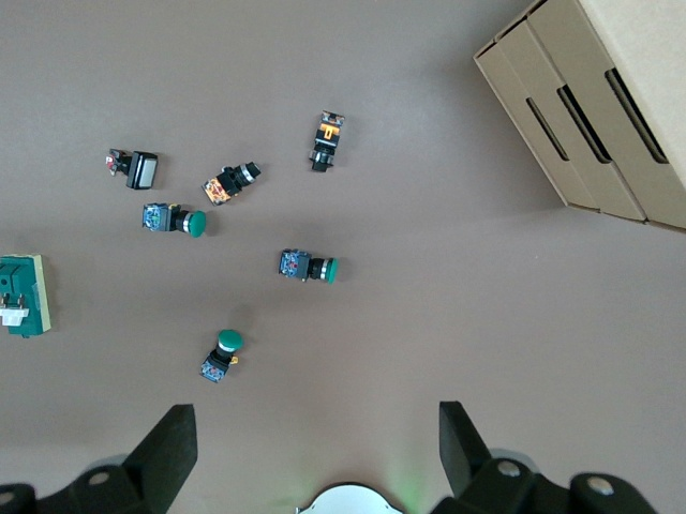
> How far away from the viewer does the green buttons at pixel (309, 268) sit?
23.0 inches
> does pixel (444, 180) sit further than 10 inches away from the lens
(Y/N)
Y
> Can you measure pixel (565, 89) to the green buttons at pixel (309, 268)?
14.5 inches
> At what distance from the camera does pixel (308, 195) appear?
23.0 inches
